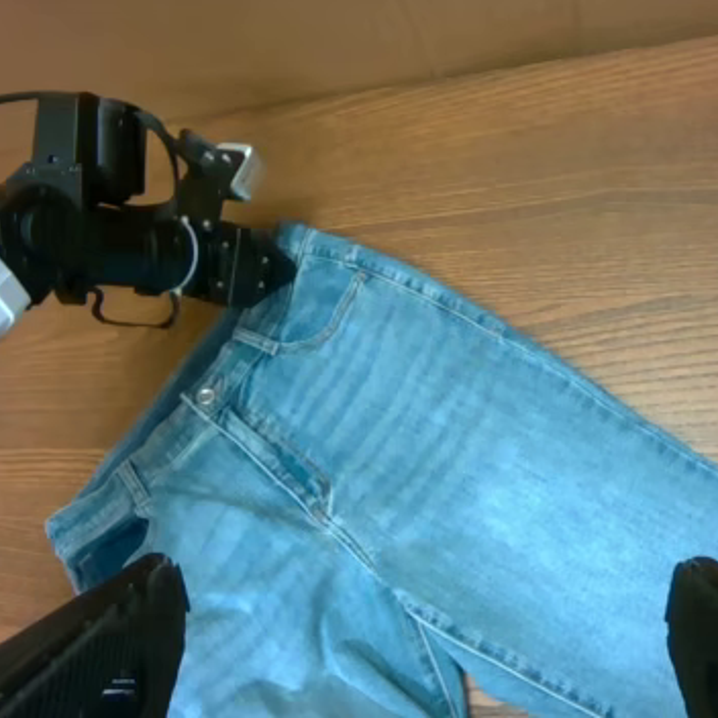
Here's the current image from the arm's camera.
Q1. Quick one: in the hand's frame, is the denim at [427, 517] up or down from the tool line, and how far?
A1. Move 266mm down.

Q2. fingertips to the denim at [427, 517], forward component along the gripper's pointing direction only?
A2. 347mm in the pointing direction.

